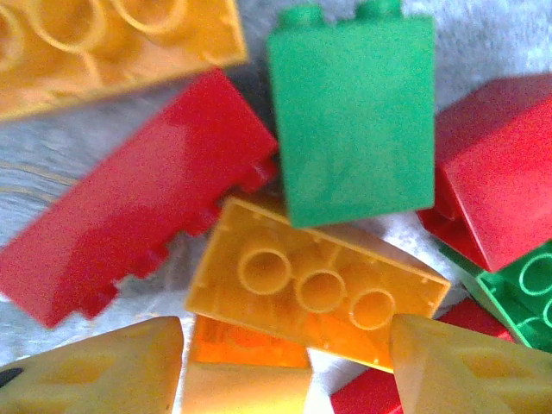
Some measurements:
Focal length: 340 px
Say the depth of the green brick at (351, 81). In centimeters, please.
Roughly 6.4cm.
how far left right up down to get on the green brick at (351, 81)
In centimeters, please.
1.2cm to the right, 6.6cm up.
